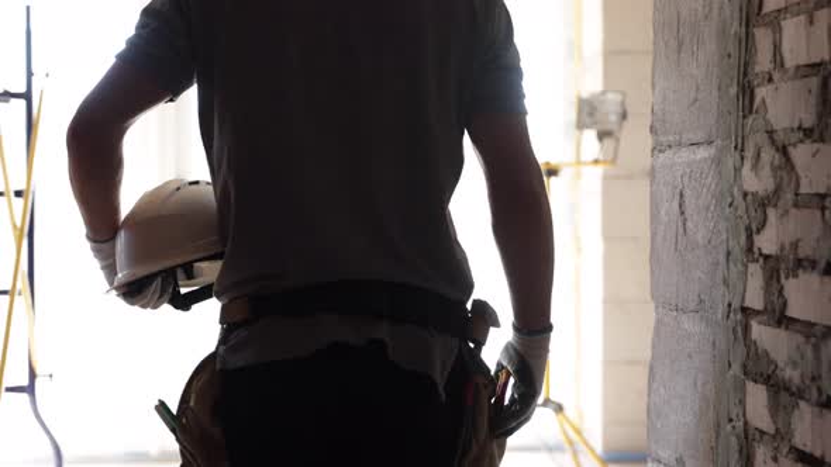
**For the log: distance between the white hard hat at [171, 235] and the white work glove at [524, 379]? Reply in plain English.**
Between the white hard hat at [171, 235] and the white work glove at [524, 379], the distance is 0.61 metres.

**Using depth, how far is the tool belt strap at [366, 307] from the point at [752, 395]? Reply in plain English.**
The 3D distance between the tool belt strap at [366, 307] and the point at [752, 395] comes to 0.60 metres.

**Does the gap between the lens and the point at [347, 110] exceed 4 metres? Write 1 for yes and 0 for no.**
0

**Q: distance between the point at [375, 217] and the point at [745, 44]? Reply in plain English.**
The estimated distance from the point at [745, 44] to the point at [375, 217] is 0.62 metres.

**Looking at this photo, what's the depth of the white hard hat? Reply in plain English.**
The white hard hat has a depth from the camera of 2.51 metres.

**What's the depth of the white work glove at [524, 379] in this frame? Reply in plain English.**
Looking through the camera, the white work glove at [524, 379] is about 2.63 metres away.

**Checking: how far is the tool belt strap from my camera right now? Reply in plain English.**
Seen from the camera, the tool belt strap lies at a depth of 2.30 metres.

